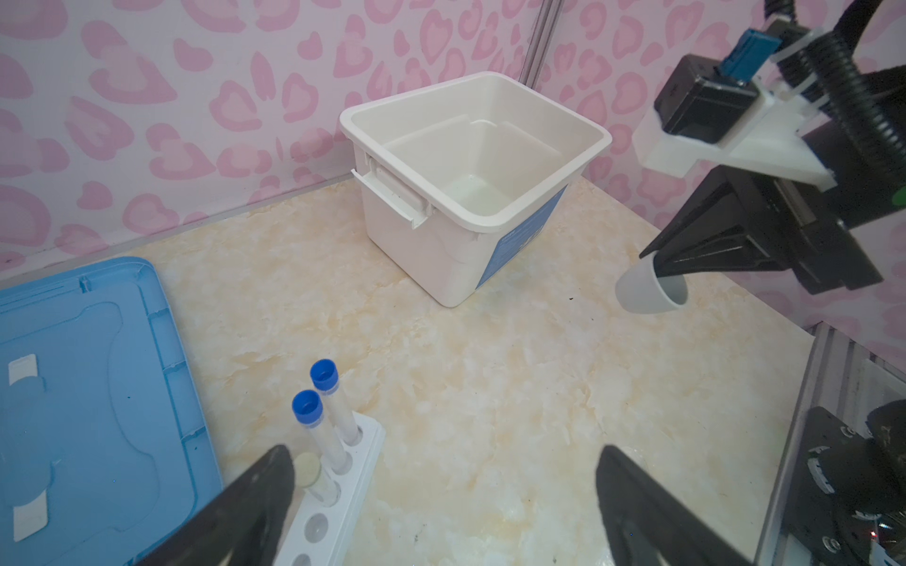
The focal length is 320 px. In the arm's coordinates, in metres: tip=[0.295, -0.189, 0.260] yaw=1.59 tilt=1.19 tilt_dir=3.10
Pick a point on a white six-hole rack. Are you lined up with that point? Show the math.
White six-hole rack: at (342, 490)
Spot straight below the gripper: (393, 541)
Error right in the image ≈ -0.045 m
Error up in the image ≈ 0.028 m
Image right, in the arm's axes = (cos(yaw), sin(yaw)) = (cos(1.59), sin(1.59)) = (-0.019, 1.000)
Image up, in the arm's axes = (-sin(yaw), cos(yaw)) = (-1.000, -0.019)
Move = error right × image right + error up × image up = -0.045 × (-0.019, 1.000) + 0.028 × (-1.000, -0.019) = (-0.027, -0.046) m
New position = tip + move = (0.295, -0.189) + (-0.027, -0.046) = (0.268, -0.235) m
Distance to move = √((-0.027)² + (-0.046)²) = 0.053 m
Lined up (within 0.02 m)? 0.053 ≥ 0.02, so no
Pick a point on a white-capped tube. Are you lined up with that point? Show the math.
White-capped tube: at (308, 464)
Spot straight below the gripper: (393, 541)
Error right in the image ≈ -0.055 m
Error up in the image ≈ 0.020 m
Image right, in the arm's axes = (cos(yaw), sin(yaw)) = (cos(1.59), sin(1.59)) = (-0.019, 1.000)
Image up, in the arm's axes = (-sin(yaw), cos(yaw)) = (-1.000, -0.019)
Move = error right × image right + error up × image up = -0.055 × (-0.019, 1.000) + 0.020 × (-1.000, -0.019) = (-0.019, -0.055) m
New position = tip + move = (0.295, -0.189) + (-0.019, -0.055) = (0.276, -0.244) m
Distance to move = √((-0.019)² + (-0.055)²) = 0.058 m
Lined up (within 0.02 m)? 0.058 ≥ 0.02, so no
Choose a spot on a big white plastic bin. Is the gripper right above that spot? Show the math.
Big white plastic bin: at (416, 255)
Spot straight below the gripper: (393, 541)
Error right in the image ≈ 0.002 m
Error up in the image ≈ 0.272 m
Image right, in the arm's axes = (cos(yaw), sin(yaw)) = (cos(1.59), sin(1.59)) = (-0.019, 1.000)
Image up, in the arm's axes = (-sin(yaw), cos(yaw)) = (-1.000, -0.019)
Move = error right × image right + error up × image up = 0.002 × (-0.019, 1.000) + 0.272 × (-1.000, -0.019) = (-0.272, -0.003) m
New position = tip + move = (0.295, -0.189) + (-0.272, -0.003) = (0.023, -0.192) m
Distance to move = √((-0.272)² + (-0.003)²) = 0.272 m
Lined up (within 0.02 m)? 0.272 ≥ 0.02, so no
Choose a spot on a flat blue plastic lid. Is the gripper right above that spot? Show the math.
Flat blue plastic lid: at (99, 393)
Spot straight below the gripper: (393, 541)
Error right in the image ≈ -0.294 m
Error up in the image ≈ 0.106 m
Image right, in the arm's axes = (cos(yaw), sin(yaw)) = (cos(1.59), sin(1.59)) = (-0.019, 1.000)
Image up, in the arm's axes = (-sin(yaw), cos(yaw)) = (-1.000, -0.019)
Move = error right × image right + error up × image up = -0.294 × (-0.019, 1.000) + 0.106 × (-1.000, -0.019) = (-0.100, -0.296) m
New position = tip + move = (0.295, -0.189) + (-0.100, -0.296) = (0.195, -0.485) m
Distance to move = √((-0.100)² + (-0.296)²) = 0.312 m
Lined up (within 0.02 m)? 0.312 ≥ 0.02, so no
